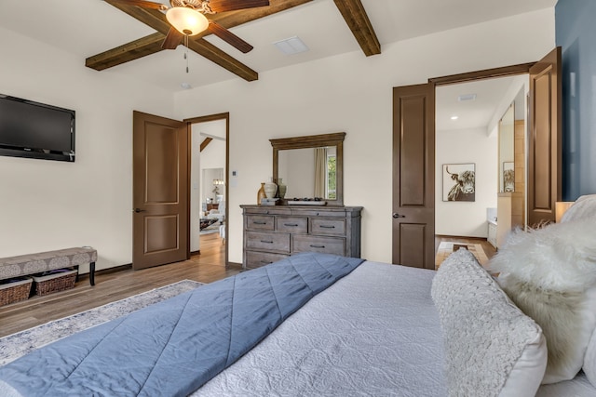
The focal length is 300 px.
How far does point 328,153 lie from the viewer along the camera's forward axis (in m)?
3.88

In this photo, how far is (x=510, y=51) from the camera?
9.78 feet

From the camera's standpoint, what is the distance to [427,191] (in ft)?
10.6

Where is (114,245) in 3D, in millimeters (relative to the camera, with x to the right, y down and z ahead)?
(-2574, 665, 4234)

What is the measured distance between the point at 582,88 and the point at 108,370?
10.7ft

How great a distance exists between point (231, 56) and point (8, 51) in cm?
235

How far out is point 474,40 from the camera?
3.11 m

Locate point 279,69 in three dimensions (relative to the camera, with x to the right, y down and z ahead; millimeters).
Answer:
(-252, -1793, 4191)

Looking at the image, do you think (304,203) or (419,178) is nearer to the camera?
(419,178)

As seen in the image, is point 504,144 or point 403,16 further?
point 504,144

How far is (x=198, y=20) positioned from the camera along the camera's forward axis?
2.17m

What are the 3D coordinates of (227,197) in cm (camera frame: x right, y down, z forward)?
(-106, -1, 457)

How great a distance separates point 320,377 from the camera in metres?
0.78

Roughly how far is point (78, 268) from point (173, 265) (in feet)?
3.96

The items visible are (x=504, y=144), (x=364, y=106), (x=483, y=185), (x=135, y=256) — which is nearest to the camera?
(x=364, y=106)

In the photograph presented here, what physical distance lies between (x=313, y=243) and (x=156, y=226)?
100.0 inches

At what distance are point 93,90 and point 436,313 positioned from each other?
4691 mm

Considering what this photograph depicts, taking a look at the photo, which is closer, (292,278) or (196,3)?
(292,278)

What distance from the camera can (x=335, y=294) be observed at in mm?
1386

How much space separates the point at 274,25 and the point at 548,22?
2629 mm

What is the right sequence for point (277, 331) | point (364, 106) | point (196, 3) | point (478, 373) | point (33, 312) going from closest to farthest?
1. point (478, 373)
2. point (277, 331)
3. point (196, 3)
4. point (33, 312)
5. point (364, 106)

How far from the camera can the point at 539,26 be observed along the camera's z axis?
2.88 metres

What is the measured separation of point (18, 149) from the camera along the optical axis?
3.28 metres
